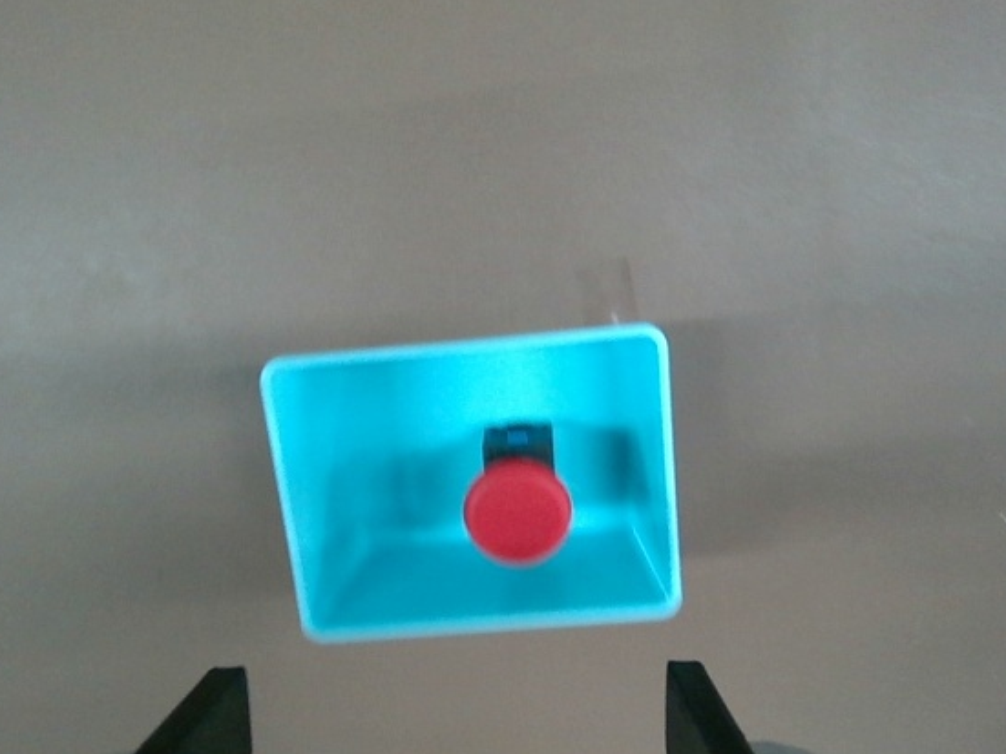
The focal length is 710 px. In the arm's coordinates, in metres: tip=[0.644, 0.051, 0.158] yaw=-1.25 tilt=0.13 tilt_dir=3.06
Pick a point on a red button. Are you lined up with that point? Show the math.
Red button: pixel (519, 506)
Spot straight below the gripper: (491, 525)
Gap right in the picture ≈ 0.011 m
Gap up in the picture ≈ 0.007 m
Picture right, in the arm's axes = (cos(yaw), sin(yaw)) = (cos(-1.25), sin(-1.25)) = (0.315, -0.949)
Picture up, in the arm's axes = (-sin(yaw), cos(yaw)) = (0.949, 0.315)
Move = gap right * picture right + gap up * picture up = 0.011 * (0.315, -0.949) + 0.007 * (0.949, 0.315) = (0.010, -0.008) m
Target = tip + move = (0.644, 0.051) + (0.010, -0.008) = (0.654, 0.043) m
Length of the move = sqrt(0.010^2 + (-0.008)^2) = 0.013 m
Lined up (within 0.02 m)? 0.013 < 0.02, so yes
